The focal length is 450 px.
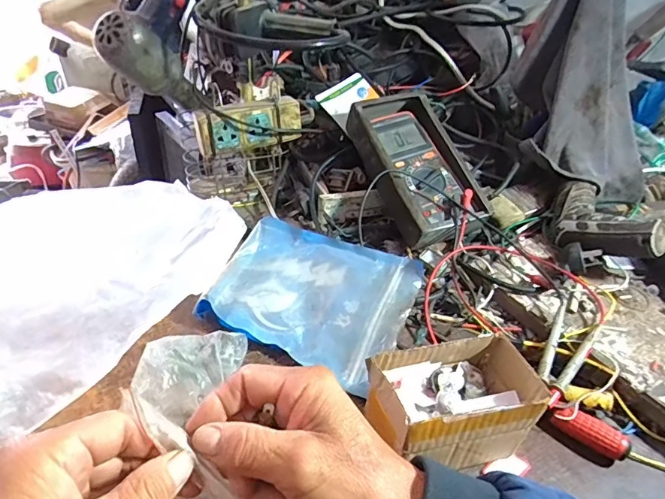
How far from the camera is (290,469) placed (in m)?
0.23

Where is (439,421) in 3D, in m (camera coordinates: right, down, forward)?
(0.071, 0.114, 0.299)

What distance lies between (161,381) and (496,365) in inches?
11.02

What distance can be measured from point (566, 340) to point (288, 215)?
37.3cm

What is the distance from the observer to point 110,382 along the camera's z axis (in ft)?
1.27

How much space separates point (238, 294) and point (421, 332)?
195 millimetres

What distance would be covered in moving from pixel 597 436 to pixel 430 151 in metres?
0.38

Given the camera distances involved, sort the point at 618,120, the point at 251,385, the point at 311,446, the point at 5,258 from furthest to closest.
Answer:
the point at 618,120
the point at 5,258
the point at 251,385
the point at 311,446

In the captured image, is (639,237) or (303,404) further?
(639,237)

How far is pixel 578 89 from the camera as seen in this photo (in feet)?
2.08

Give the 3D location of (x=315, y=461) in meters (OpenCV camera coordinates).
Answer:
(-0.009, 0.110, 0.232)

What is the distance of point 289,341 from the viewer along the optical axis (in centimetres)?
43.7

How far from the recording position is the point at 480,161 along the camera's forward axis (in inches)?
28.96

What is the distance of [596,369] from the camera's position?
0.41m

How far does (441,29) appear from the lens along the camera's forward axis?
37.00 inches

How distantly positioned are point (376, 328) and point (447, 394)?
10.1 cm

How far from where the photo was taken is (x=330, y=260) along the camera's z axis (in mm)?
497

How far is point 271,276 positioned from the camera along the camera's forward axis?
0.49m

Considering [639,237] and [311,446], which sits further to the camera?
[639,237]

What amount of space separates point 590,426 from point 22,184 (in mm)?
2322

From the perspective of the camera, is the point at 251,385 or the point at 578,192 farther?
the point at 578,192

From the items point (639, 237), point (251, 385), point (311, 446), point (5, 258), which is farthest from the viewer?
point (639, 237)

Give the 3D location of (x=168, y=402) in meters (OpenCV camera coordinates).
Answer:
(-0.135, 0.126, 0.372)
